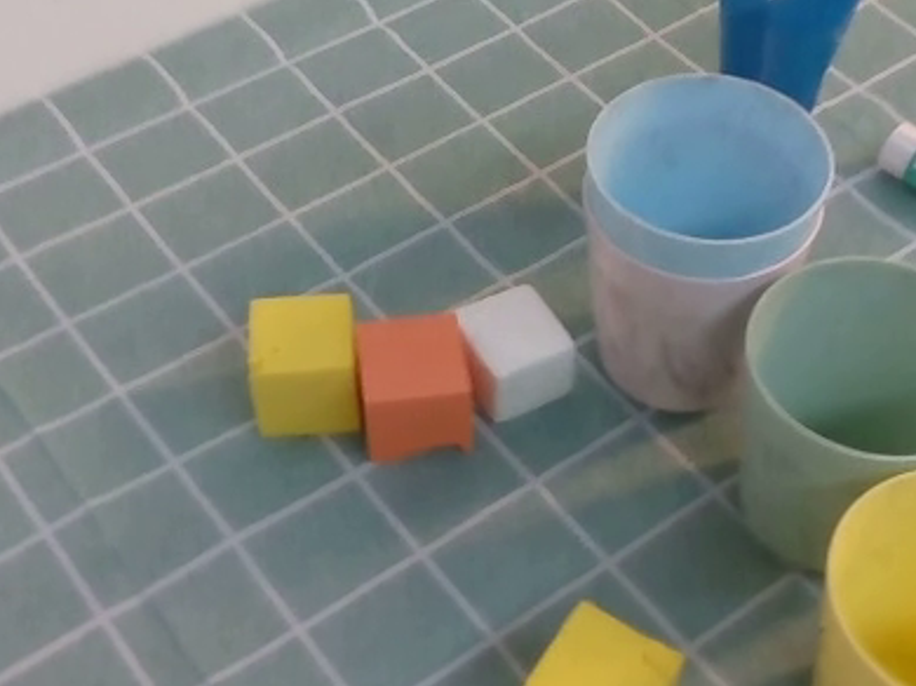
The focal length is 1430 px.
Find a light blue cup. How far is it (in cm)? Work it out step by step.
Pixel: (708, 165)
Endpoints: (588, 170), (830, 185)
Size in pixels = √((830 - 588)² + (185 - 170)²) = 242 px
Real size ≈ 7.7 cm
Depth = focal length × real size / size in pixels = 1430 × 7.7 / 242 = 45.5 cm
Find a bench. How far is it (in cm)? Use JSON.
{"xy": [55, 658], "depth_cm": 44.9}
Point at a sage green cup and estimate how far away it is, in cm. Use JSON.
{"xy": [872, 407], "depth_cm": 48.6}
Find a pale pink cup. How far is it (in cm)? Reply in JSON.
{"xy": [675, 334], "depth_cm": 46.3}
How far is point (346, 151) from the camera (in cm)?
59.0
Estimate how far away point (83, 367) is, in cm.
51.9
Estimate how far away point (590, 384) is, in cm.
51.5
